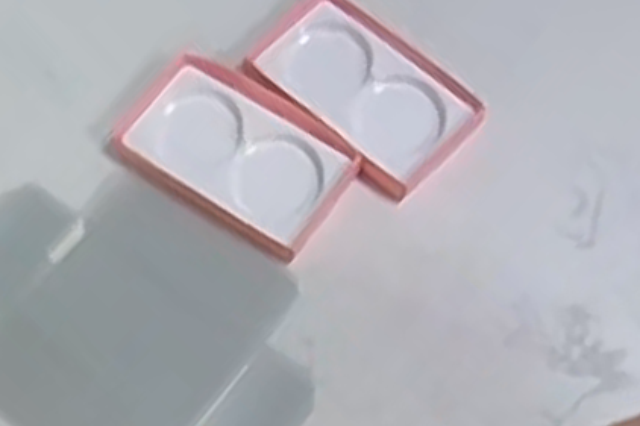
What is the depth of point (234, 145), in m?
0.736
